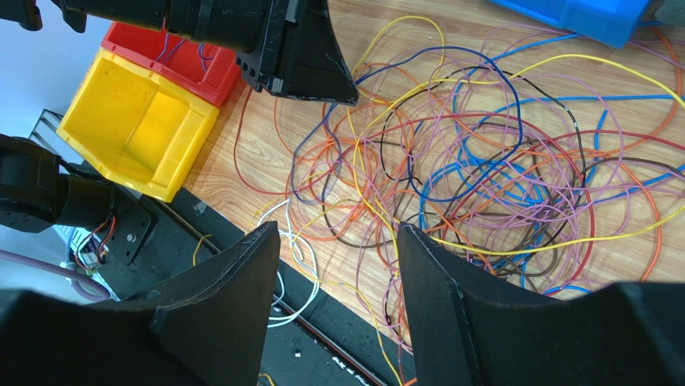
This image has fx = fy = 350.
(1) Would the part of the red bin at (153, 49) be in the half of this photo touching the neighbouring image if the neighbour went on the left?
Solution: Yes
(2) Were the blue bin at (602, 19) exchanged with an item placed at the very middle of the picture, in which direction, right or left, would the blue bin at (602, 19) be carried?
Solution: Left
